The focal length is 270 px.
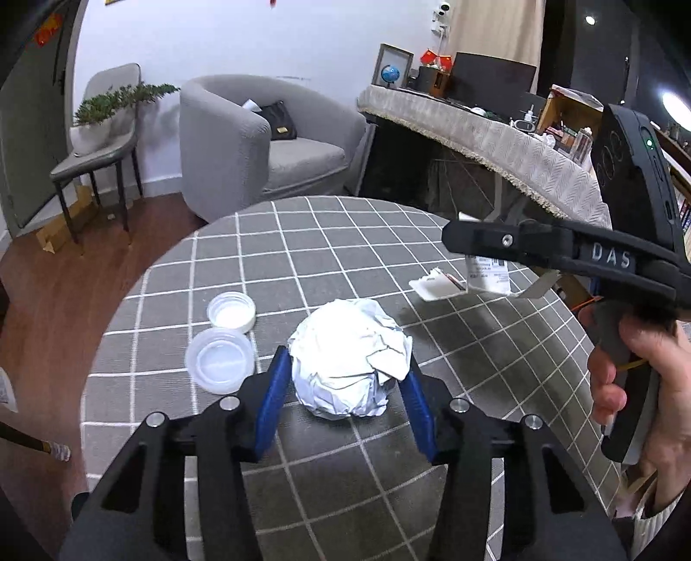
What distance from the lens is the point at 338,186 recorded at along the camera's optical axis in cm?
119.9

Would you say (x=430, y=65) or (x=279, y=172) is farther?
(x=430, y=65)

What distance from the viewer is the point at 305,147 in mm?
1007

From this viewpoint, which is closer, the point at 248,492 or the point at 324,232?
the point at 248,492

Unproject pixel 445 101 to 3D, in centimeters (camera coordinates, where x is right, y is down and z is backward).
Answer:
(48.5, -87.3, -96.4)

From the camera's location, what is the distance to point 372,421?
134mm

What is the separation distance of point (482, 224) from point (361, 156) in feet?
4.813

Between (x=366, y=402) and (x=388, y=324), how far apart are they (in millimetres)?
37

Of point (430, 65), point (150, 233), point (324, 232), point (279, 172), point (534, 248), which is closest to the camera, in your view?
point (534, 248)

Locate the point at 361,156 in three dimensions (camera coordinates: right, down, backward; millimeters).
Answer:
(102, -745, -1398)

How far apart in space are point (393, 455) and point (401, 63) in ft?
6.149

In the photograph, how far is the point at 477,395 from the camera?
15.6 cm

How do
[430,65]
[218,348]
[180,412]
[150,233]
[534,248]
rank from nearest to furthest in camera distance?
[534,248]
[180,412]
[218,348]
[150,233]
[430,65]

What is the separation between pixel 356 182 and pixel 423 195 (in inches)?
19.86

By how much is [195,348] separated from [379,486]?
128mm

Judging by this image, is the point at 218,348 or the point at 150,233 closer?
the point at 218,348

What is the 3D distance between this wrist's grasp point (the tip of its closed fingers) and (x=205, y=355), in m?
0.080

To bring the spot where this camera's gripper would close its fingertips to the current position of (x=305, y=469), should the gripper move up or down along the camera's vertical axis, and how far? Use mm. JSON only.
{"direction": "down", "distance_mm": 56}

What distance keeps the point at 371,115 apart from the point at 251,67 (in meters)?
0.735

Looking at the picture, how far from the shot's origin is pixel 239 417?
0.071 m

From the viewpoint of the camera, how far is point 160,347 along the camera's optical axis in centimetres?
13.4

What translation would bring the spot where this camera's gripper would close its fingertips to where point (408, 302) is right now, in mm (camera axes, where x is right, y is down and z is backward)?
(53, -21, -80)

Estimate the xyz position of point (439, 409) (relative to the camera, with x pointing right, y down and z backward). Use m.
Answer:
(0.032, 0.041, -0.077)

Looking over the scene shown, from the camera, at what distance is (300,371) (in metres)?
0.109

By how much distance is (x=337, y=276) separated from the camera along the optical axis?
0.705 ft

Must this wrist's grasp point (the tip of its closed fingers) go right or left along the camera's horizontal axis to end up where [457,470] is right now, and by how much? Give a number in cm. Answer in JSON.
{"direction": "right", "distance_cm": 2.8}

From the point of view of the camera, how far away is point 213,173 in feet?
2.480
